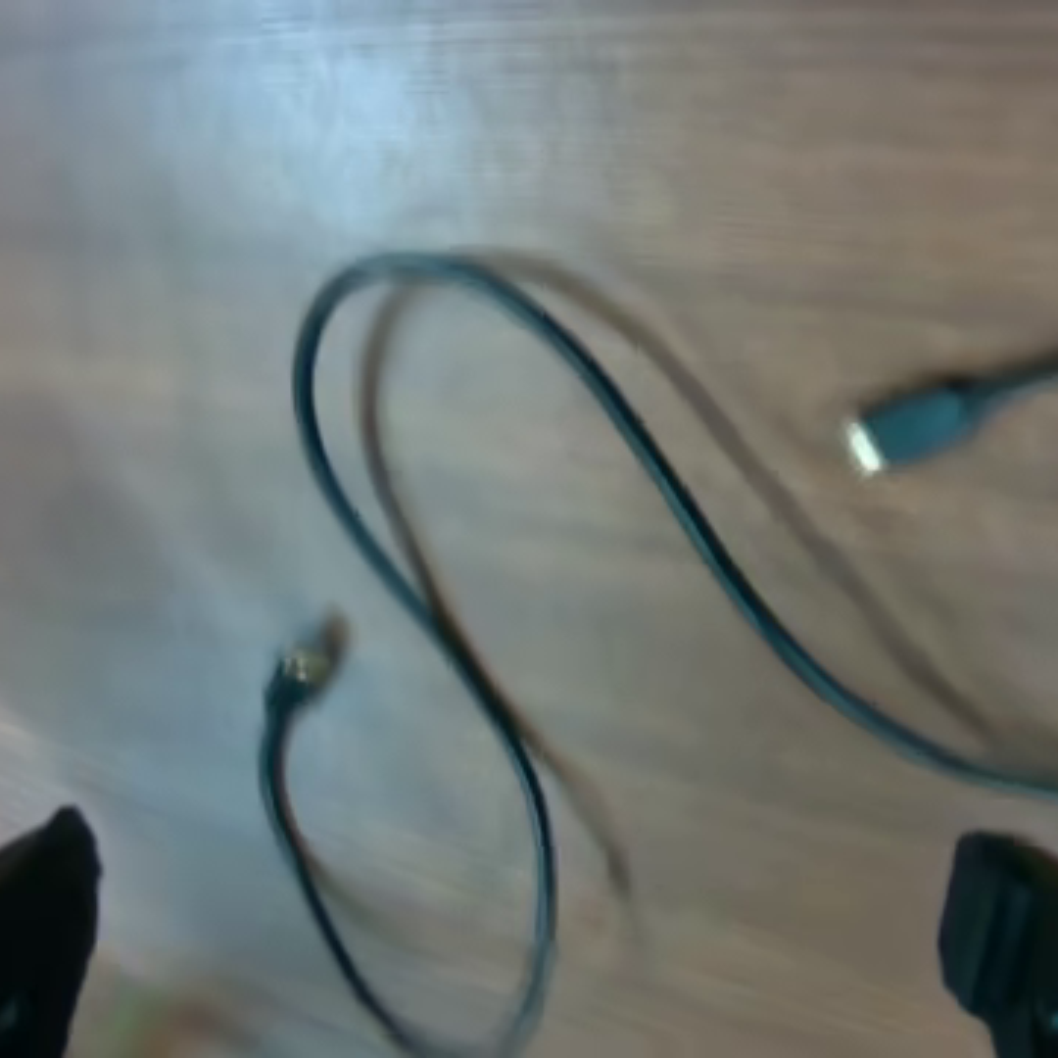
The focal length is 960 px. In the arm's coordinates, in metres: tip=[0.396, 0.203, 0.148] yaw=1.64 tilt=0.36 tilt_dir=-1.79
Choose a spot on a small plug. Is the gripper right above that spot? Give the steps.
Small plug: at (918, 424)
Going straight down, the gripper lands at: (755, 479)
Error right in the image ≈ 0.035 m
Error up in the image ≈ 0.018 m
Image right, in the arm's axes = (cos(yaw), sin(yaw)) = (cos(1.64), sin(1.64)) = (-0.069, 0.998)
Image up, in the arm's axes = (-sin(yaw), cos(yaw)) = (-0.998, -0.069)
Move = error right × image right + error up × image up = 0.035 × (-0.069, 0.998) + 0.018 × (-0.998, -0.069) = (-0.020, 0.034) m
Goal = tip + move = (0.396, 0.203) + (-0.020, 0.034) = (0.376, 0.237) m
Length of the move = √((-0.020)² + 0.034²) = 0.039 m
Lined up (within 0.02 m)? 0.039 ≥ 0.02, so no
